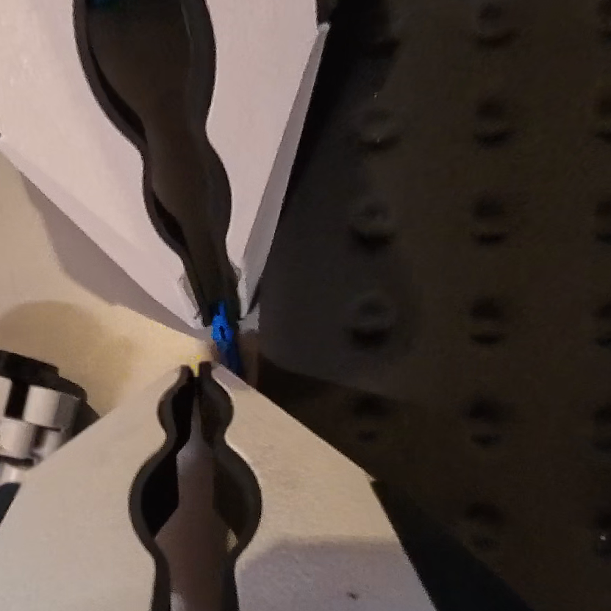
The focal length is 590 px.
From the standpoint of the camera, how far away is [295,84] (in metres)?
0.12

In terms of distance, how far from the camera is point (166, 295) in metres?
0.14

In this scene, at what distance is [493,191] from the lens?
143mm

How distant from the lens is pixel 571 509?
0.416 feet

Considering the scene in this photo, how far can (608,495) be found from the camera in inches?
5.03

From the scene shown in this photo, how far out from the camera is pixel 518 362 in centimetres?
13.4

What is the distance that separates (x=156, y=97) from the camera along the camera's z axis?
16.9cm
